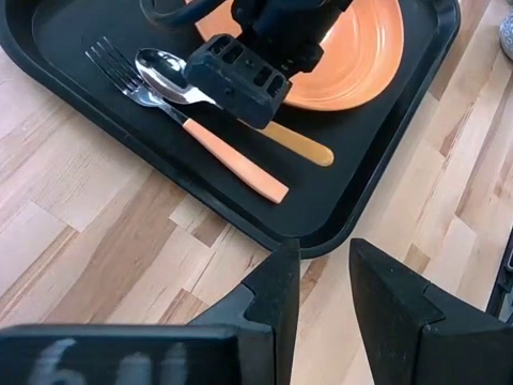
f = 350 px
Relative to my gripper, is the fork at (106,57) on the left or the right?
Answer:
Left.
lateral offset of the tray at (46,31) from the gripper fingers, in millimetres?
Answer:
Left: 219 millimetres.
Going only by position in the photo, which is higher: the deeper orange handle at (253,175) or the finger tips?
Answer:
The deeper orange handle at (253,175).
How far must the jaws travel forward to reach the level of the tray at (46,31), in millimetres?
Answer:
Approx. 216 millimetres.
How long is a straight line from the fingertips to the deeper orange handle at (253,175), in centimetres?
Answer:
Approx. 21.8 centimetres.
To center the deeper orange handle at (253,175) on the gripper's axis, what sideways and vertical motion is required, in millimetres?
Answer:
Left: 51 millimetres, down: 36 millimetres.
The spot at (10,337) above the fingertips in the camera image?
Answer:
No.
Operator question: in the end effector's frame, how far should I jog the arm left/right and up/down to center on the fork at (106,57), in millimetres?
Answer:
Left: 177 millimetres, up: 67 millimetres.
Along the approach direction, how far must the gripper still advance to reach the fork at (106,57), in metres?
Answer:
Approx. 0.224 metres.
